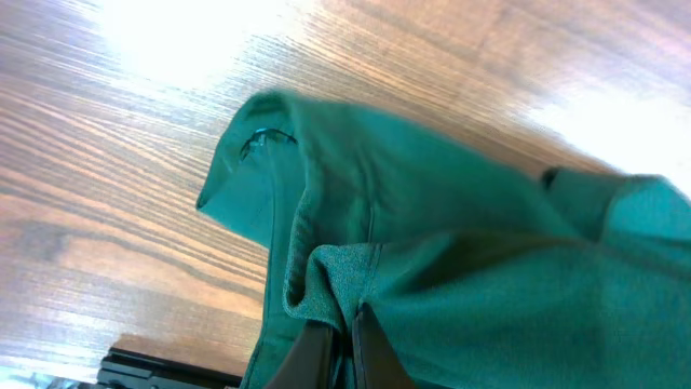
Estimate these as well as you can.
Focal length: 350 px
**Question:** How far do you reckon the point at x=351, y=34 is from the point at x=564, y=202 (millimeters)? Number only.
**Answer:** 246

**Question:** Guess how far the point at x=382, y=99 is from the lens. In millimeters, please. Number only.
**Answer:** 311

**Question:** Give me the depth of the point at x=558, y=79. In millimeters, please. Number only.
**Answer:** 319

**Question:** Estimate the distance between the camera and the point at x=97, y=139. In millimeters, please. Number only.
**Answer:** 301

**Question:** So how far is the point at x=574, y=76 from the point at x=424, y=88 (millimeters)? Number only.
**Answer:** 141

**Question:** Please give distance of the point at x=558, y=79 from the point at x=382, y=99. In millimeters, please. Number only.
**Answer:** 164

